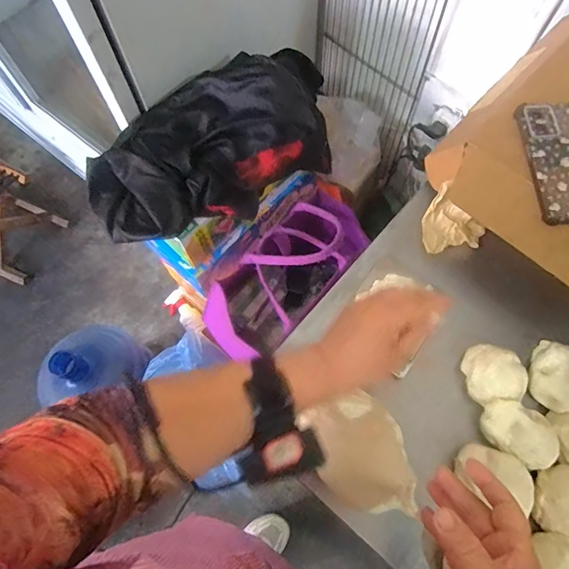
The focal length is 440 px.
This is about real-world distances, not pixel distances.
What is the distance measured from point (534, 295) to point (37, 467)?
0.59 metres

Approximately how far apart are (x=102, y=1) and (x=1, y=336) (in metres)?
1.15

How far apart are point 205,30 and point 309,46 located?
40.8 cm

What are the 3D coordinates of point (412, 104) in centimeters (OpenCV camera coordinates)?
(30.3, -42.4, 103.3)

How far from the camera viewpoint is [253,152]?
0.74 metres

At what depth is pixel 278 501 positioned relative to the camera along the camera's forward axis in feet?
4.06

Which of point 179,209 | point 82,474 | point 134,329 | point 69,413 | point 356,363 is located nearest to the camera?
point 82,474

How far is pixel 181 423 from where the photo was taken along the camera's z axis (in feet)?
1.12

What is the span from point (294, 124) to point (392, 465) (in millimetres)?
563

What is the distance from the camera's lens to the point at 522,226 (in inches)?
19.66

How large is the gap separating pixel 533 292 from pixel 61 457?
0.57 m

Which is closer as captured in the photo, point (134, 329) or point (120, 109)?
point (120, 109)

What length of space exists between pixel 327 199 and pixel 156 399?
0.60 m

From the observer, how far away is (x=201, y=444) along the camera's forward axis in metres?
0.36

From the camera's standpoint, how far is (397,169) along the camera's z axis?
46.57 inches

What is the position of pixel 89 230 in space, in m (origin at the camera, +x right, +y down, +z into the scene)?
(-0.672, -0.185, 1.531)

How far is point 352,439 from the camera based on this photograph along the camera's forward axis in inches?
18.23

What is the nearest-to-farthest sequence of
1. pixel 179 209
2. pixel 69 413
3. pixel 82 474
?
pixel 82 474 < pixel 69 413 < pixel 179 209

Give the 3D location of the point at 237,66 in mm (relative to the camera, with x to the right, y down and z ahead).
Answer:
(-82, -381, 771)

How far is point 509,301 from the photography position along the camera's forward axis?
1.942 ft

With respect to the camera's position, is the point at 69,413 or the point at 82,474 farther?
the point at 69,413

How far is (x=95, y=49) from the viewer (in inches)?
26.10
